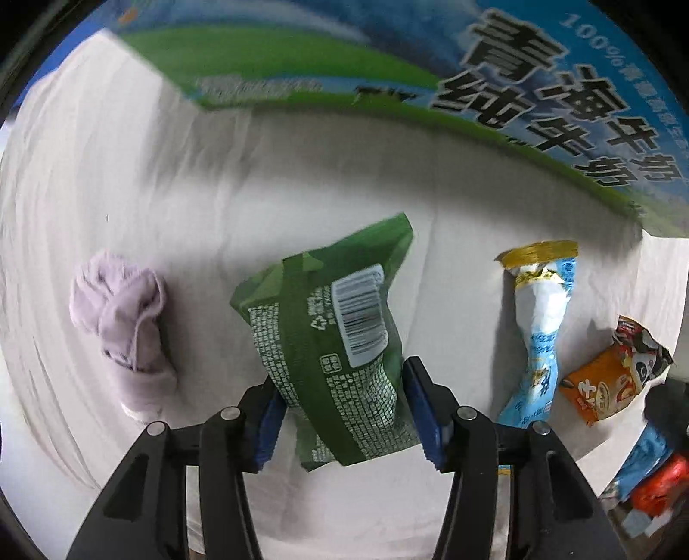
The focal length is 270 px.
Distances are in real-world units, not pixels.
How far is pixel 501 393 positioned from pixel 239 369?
0.480 ft

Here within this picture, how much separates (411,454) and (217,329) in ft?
0.423

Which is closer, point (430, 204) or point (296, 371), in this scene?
point (296, 371)

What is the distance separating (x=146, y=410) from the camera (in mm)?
134

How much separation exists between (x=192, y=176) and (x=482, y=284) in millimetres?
155

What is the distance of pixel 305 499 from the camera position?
13.8 centimetres

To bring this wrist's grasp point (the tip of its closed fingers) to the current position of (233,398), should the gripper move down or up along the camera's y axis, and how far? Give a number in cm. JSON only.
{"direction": "down", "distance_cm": 2.4}

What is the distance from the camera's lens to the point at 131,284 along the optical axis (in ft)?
0.396

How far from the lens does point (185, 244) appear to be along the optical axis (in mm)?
117

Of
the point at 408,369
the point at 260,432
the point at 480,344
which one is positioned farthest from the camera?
the point at 480,344

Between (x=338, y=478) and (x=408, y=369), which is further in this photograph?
(x=338, y=478)

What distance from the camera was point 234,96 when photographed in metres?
0.106

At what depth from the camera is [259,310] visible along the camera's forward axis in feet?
0.273

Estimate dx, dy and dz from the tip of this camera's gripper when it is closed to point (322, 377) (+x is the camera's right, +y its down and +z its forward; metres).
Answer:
(-0.007, -0.007, -0.049)

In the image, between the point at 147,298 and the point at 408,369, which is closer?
the point at 408,369

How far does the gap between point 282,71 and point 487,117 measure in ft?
0.355

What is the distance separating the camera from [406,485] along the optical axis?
0.132 metres

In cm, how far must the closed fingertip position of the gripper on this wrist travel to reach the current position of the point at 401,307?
3.9

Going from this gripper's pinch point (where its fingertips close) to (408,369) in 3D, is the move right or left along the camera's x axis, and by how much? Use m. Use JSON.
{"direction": "right", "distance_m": 0.024}

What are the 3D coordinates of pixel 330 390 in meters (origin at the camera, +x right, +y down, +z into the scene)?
(-0.005, 0.033, 0.083)

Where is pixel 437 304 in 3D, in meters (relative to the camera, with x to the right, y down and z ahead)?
(0.042, 0.006, 0.116)

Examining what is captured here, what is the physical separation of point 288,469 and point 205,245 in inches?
5.50

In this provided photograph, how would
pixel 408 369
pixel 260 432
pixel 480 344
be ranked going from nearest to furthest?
pixel 260 432 < pixel 408 369 < pixel 480 344

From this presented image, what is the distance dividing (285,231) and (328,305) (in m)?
0.052

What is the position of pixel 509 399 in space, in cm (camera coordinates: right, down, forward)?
(9.6, 6.4, 12.6)

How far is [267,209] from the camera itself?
11.4 cm

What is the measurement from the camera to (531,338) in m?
0.107
